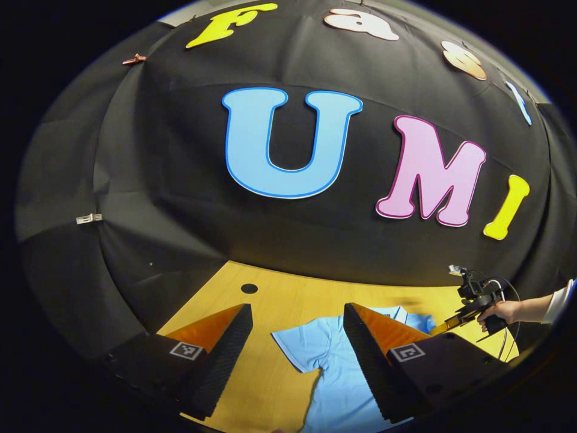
**Say how far pixel column 187, row 225 is from pixel column 348, row 142. I need it in millimeters.**
535 millimeters.

**Depth-wise, which is further back, pixel column 209, row 108 or the black cloth wall at pixel column 156, row 180?**
The black cloth wall at pixel column 156, row 180.

**From where the camera sits, does pixel column 314, row 300 lie nearer than pixel column 415, row 179? Yes or no?**
No.

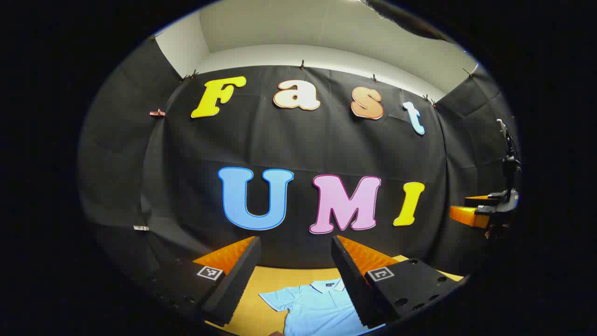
**Say how far pixel column 390, row 140 is from pixel column 325, row 135. I need it in millimeters.**
356 millimeters.

**Depth-wise, which is further back, the wooden table at pixel column 274, row 277 or pixel column 184, row 102?**
Pixel column 184, row 102.

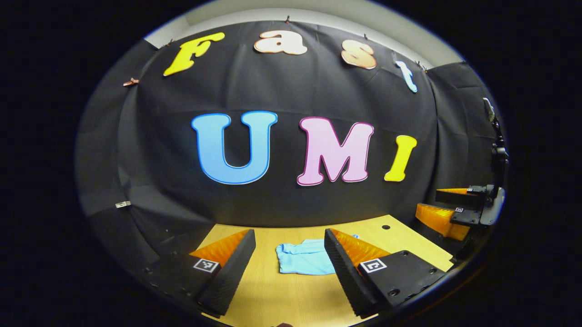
**Say how far pixel column 301, row 147 is from the black cloth wall at pixel column 291, row 190. I need it in millimeters.**
204 millimeters.

**Depth-wise, which is further back, the light blue shirt at pixel column 303, row 259 or pixel column 346, row 181?**
Pixel column 346, row 181.

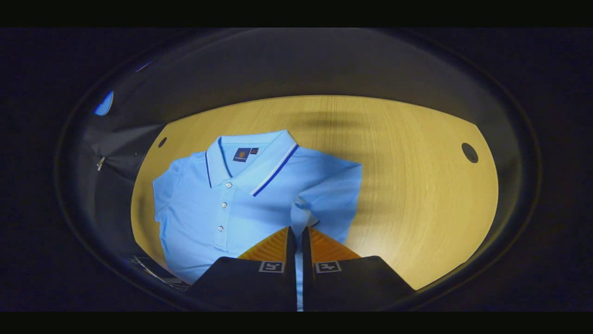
**Say how far the desk at pixel column 417, row 185 is from the light blue polo shirt at pixel column 241, row 203. I need it in millimeters.**
240 millimeters.

**Depth-wise, which is further back, the small dark label at pixel column 241, row 154 or the desk at pixel column 417, row 185?**
The small dark label.

